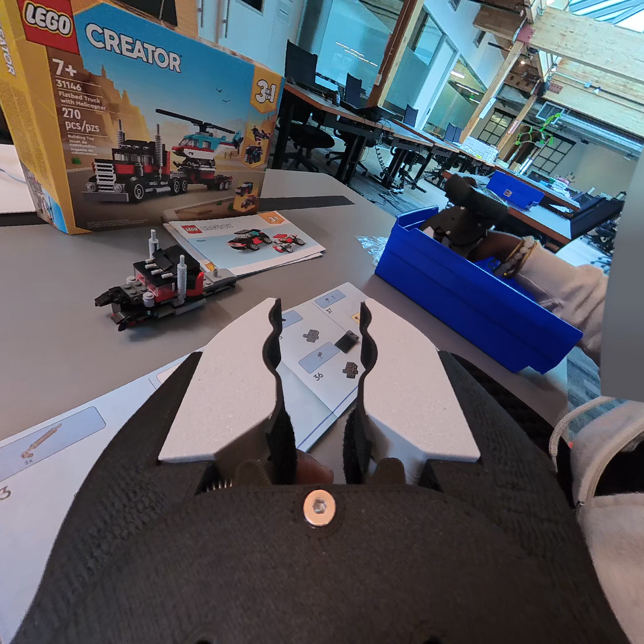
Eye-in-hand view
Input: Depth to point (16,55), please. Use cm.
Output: It's about 19.3 cm away.
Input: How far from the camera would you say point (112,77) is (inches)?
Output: The camera is 9.2 in from point (112,77).
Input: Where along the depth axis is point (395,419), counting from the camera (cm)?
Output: Point (395,419) sits about 7.0 cm away.
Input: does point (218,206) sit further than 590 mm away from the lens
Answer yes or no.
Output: No
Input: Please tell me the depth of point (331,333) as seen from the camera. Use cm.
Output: Roughly 31.9 cm.
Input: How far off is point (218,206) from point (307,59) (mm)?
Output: They're about 3097 mm apart.
